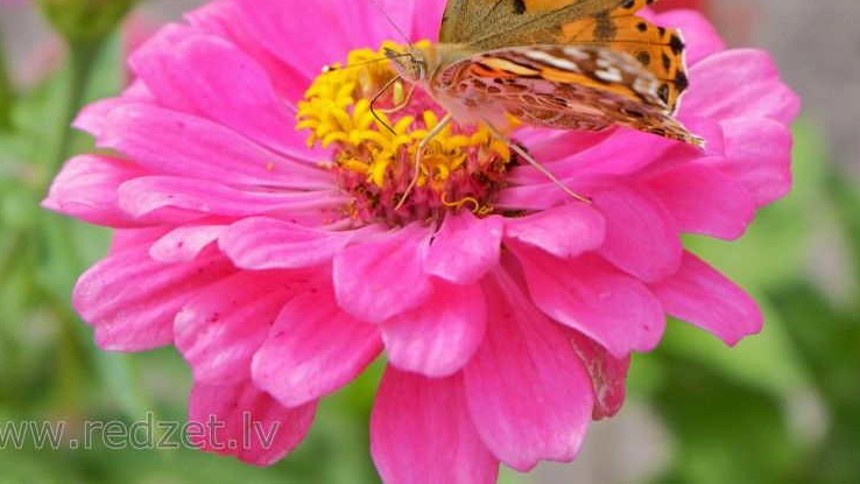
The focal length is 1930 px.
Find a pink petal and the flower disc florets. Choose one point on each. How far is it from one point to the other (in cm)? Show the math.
Pink petal: at (212, 200), depth: about 17.5 cm
Flower disc florets: at (395, 142), depth: about 19.1 cm
Offset in the image plane: about 1.6 cm
Depth offset = 19.1 - 17.5 = 1.6 cm
Straight-line distance = sqrt(offset in the image plane^2 + depth offset^2) = sqrt(1.6^2 + 1.6^2) = 2.3 cm
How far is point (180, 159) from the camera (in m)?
0.181
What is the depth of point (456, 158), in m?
0.192
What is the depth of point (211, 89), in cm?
19.1
